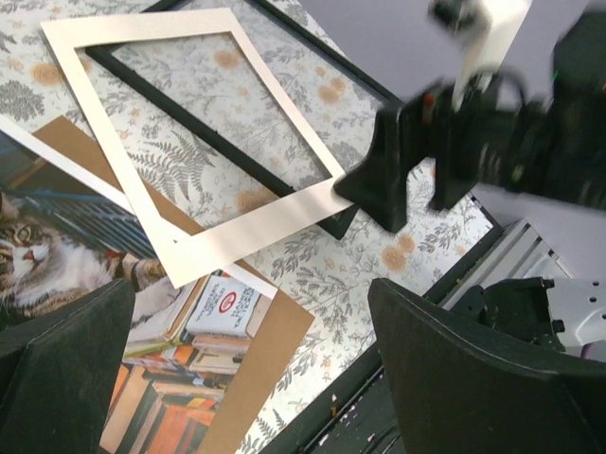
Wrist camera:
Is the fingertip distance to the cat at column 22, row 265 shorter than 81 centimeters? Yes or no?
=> Yes
